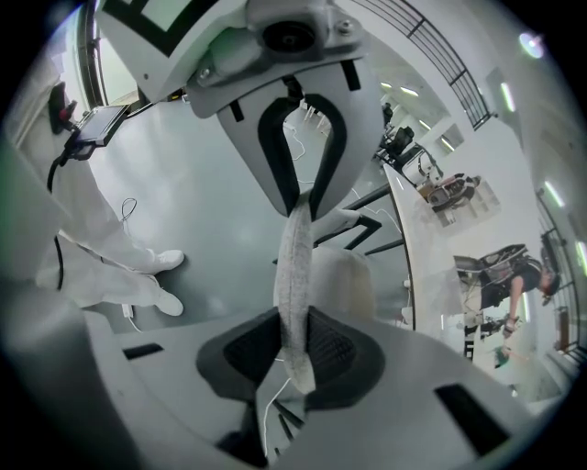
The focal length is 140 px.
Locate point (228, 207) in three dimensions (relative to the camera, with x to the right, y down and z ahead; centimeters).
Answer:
(-48.0, -21.4, 92.7)

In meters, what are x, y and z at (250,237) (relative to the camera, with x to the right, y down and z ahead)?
(-0.298, 0.004, 0.897)

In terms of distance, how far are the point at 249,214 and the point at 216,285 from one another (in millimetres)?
522

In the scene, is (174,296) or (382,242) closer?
(174,296)

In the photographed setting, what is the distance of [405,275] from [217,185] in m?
2.27

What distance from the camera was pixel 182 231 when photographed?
73.9 centimetres

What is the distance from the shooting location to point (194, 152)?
1018 mm

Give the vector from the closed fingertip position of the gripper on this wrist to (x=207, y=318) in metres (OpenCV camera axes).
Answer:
(-0.468, 0.387, 0.504)

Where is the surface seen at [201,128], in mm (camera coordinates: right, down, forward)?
(-1107, -1278, 1186)

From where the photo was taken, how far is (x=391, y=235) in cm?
165.0

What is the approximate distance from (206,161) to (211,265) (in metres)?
0.94

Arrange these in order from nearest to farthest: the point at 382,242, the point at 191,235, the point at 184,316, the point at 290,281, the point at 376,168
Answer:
1. the point at 290,281
2. the point at 184,316
3. the point at 191,235
4. the point at 382,242
5. the point at 376,168

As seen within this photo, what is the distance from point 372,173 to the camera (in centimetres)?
229.6

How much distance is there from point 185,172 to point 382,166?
3.63 metres

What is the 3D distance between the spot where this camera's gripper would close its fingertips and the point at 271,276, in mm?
777

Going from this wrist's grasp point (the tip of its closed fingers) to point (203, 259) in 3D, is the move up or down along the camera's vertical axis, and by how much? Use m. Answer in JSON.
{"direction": "down", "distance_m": 0.081}

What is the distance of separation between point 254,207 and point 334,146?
3.330 feet

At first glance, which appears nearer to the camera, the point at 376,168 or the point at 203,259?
the point at 203,259

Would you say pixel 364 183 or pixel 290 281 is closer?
pixel 290 281

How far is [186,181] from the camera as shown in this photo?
88.4 centimetres

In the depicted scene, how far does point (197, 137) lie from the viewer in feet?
3.64

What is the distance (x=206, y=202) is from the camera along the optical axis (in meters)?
0.88

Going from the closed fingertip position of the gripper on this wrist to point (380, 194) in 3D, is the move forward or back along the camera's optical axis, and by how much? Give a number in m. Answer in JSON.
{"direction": "forward", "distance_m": 0.447}

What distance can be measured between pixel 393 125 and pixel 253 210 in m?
3.81

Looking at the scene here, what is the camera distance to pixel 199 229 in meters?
0.79

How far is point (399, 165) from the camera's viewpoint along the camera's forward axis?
2721 millimetres

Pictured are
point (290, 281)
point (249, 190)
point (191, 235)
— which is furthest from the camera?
point (249, 190)
